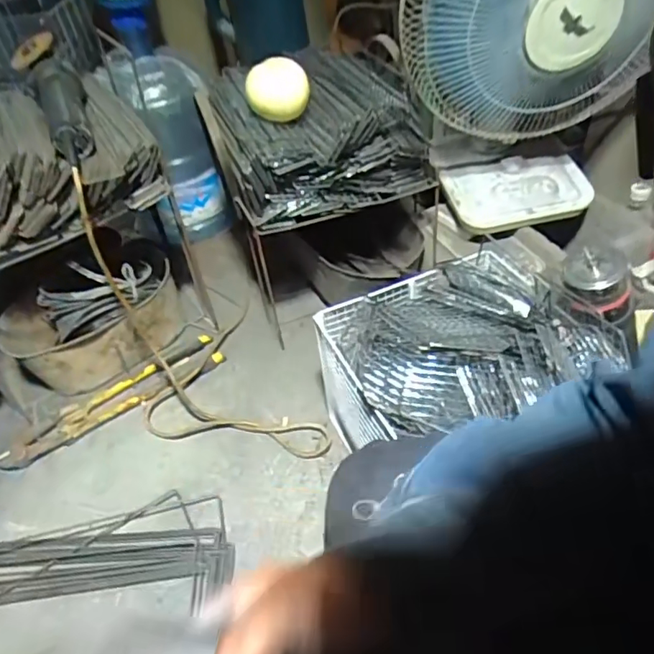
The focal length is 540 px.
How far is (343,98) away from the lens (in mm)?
859

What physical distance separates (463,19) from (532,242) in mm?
420

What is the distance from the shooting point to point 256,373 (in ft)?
3.43

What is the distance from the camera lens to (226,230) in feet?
4.33

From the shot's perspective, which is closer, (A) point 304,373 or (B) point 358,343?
(B) point 358,343

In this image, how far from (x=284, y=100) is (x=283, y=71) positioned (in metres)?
0.06

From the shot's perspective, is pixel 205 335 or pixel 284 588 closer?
pixel 284 588

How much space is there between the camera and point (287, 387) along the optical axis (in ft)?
3.37

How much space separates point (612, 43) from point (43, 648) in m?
1.13

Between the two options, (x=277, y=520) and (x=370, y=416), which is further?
(x=277, y=520)

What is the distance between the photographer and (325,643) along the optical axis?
0.793 feet

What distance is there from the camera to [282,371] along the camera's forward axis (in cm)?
104.4

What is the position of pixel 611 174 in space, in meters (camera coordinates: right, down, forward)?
(0.521, -0.279, 0.987)

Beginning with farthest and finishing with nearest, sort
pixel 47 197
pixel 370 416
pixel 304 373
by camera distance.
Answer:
pixel 304 373
pixel 47 197
pixel 370 416

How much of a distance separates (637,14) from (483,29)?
0.19 m

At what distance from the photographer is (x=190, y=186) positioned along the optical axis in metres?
1.20

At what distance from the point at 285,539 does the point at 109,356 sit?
469mm

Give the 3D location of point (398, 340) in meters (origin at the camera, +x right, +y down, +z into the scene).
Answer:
(0.091, 0.017, 0.684)

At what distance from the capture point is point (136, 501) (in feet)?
2.87

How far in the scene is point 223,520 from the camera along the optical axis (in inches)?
32.94

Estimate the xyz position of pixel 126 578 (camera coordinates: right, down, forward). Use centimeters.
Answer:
(-29.6, 37.2, 79.7)

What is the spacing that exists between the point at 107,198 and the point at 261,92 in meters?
0.28

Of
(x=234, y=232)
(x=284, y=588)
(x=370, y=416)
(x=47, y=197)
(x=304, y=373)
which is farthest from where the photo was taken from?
(x=234, y=232)
